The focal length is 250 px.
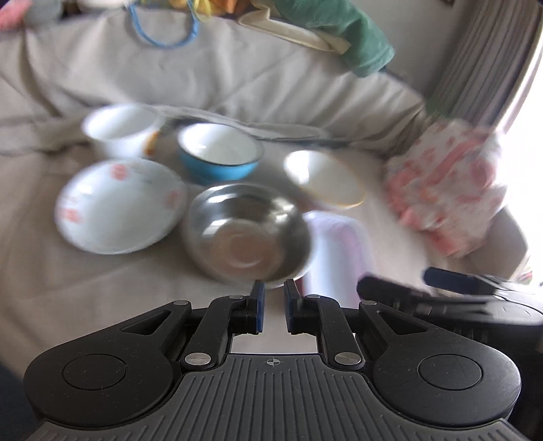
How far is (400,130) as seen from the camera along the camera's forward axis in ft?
2.486

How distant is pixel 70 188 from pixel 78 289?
158 millimetres

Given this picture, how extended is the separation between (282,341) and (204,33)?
624mm

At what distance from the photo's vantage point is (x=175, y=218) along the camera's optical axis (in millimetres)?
324

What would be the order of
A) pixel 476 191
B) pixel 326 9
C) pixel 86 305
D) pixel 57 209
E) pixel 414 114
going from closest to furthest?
1. pixel 86 305
2. pixel 57 209
3. pixel 326 9
4. pixel 476 191
5. pixel 414 114

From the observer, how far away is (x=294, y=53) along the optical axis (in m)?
0.539

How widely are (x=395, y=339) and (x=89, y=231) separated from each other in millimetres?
374

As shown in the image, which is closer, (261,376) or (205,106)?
(261,376)

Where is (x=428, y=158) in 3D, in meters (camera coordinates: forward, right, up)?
(0.646, 0.476, 0.198)

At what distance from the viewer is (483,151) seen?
51.0cm

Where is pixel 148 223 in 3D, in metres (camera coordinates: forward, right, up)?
(0.335, -0.177, 0.000)

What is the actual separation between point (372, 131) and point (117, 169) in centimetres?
75.3

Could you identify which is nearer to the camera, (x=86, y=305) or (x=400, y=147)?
(x=86, y=305)

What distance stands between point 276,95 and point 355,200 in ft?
1.207

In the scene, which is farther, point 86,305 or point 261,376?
point 86,305

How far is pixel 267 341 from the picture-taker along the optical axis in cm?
29.2

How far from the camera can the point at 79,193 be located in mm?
303

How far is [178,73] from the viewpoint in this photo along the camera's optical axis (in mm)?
493

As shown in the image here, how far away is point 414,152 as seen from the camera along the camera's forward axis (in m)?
0.687

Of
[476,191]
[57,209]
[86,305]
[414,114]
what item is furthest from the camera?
[414,114]

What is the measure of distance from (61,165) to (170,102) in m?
0.304

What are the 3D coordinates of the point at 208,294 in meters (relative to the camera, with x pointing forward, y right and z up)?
(0.305, -0.080, -0.090)

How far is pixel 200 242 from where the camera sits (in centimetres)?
32.6
